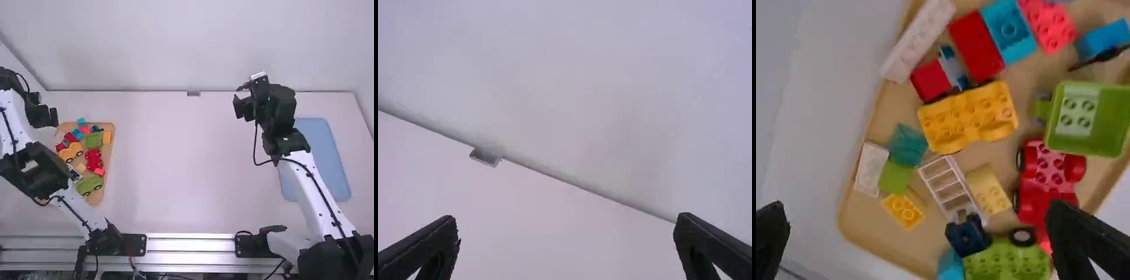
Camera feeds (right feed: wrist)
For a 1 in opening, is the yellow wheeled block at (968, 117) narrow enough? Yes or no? no
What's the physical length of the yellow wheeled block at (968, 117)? ~3.8 in
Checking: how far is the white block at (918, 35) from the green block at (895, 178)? ~6.3 in
